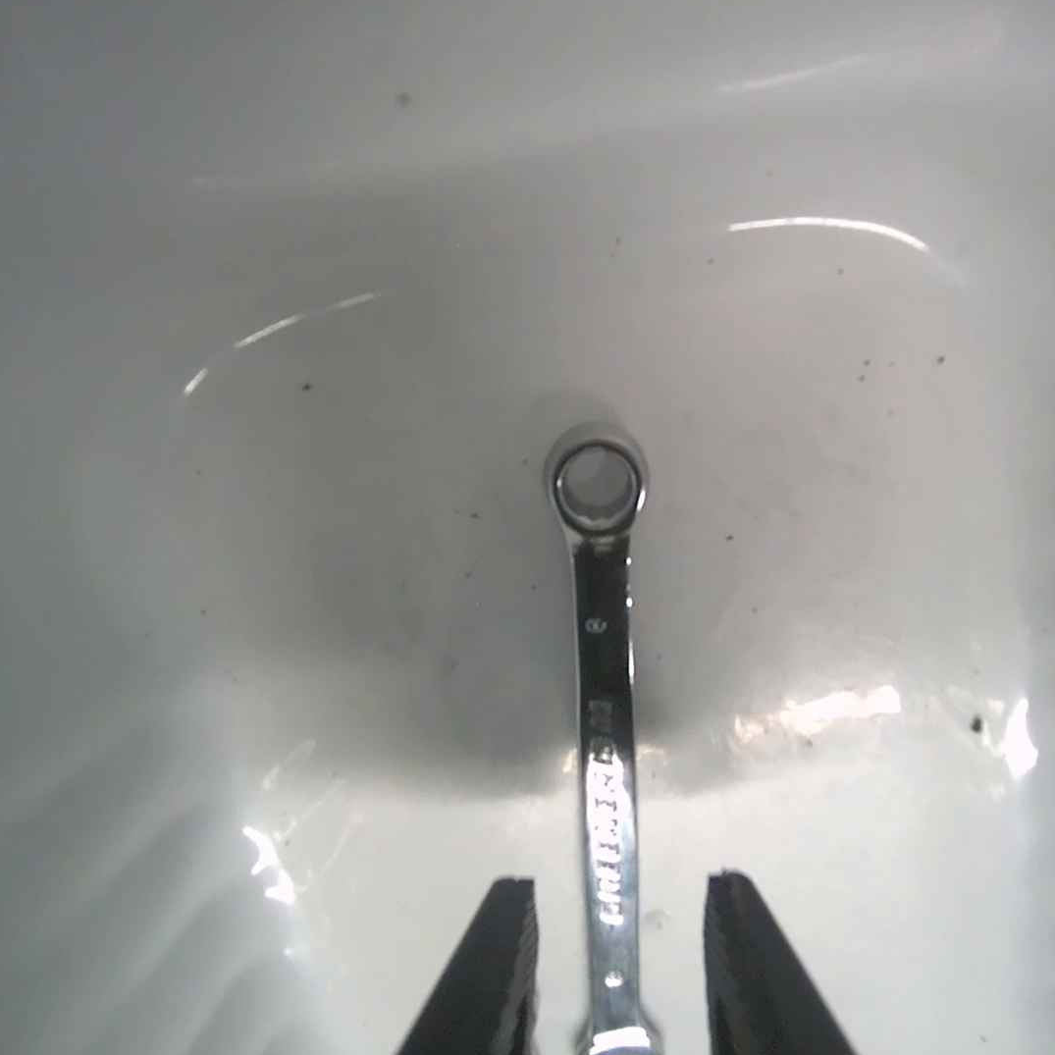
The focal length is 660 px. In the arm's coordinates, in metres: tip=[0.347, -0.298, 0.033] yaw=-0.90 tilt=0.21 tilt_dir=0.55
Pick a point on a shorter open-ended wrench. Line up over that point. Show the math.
Shorter open-ended wrench: pixel (597, 466)
Where the gripper would land: (620, 783)
Offset right in the picture: about -0.003 m
Offset up in the picture: about 0.052 m
Picture right, in the arm's axes = (cos(yaw), sin(yaw)) = (cos(-0.90), sin(-0.90)) = (0.622, -0.783)
Picture up, in the arm's axes = (-sin(yaw), cos(yaw)) = (0.783, 0.622)
Move = offset right * picture right + offset up * picture up = -0.003 * (0.622, -0.783) + 0.052 * (0.783, 0.622) = (0.039, 0.035) m
Goal = tip + move = (0.347, -0.298) + (0.039, 0.035) = (0.386, -0.263) m
Length of the move = sqrt(0.039^2 + 0.035^2) = 0.052 m
Already lined up (within 0.02 m)? 0.052 >= 0.02, so no
